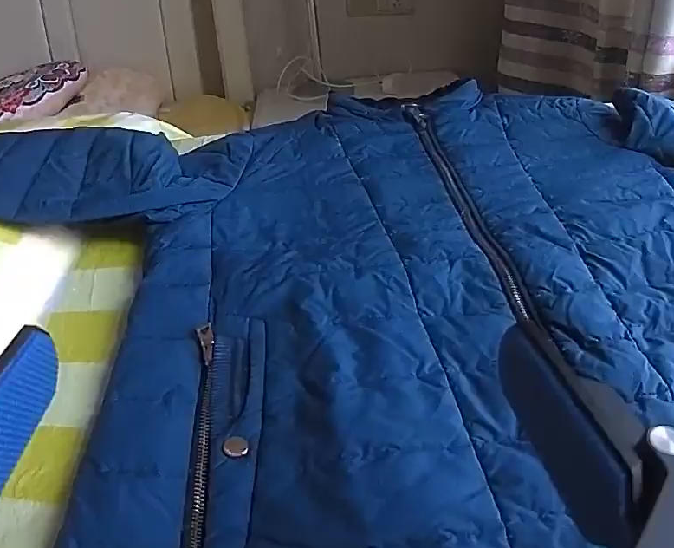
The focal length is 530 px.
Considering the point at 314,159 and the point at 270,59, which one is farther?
the point at 270,59

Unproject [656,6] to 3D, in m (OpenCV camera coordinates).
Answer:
(0.448, -0.333, 0.569)

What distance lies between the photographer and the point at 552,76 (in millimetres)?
967

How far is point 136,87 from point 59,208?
0.786 metres

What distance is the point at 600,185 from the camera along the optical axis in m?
0.411

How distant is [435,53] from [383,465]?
3.981ft

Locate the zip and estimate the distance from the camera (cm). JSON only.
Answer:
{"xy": [463, 208], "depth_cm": 41.7}

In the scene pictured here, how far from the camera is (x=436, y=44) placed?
1.232 metres

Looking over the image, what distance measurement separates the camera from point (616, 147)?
0.469 m

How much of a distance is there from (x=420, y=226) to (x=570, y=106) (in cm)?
30.4

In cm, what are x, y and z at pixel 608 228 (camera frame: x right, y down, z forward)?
(20.0, -2.6, 35.9)

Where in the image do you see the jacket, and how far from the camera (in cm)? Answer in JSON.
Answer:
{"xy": [394, 347], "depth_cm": 29.1}

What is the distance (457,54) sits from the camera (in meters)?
1.251

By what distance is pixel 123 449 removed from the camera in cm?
24.9

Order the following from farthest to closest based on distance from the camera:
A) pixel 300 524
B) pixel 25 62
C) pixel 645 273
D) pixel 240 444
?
pixel 25 62 → pixel 645 273 → pixel 240 444 → pixel 300 524

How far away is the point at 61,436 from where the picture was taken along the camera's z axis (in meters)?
0.268

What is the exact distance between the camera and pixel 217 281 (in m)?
0.358

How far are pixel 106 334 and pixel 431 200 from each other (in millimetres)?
271

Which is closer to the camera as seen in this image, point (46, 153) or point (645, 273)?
point (645, 273)
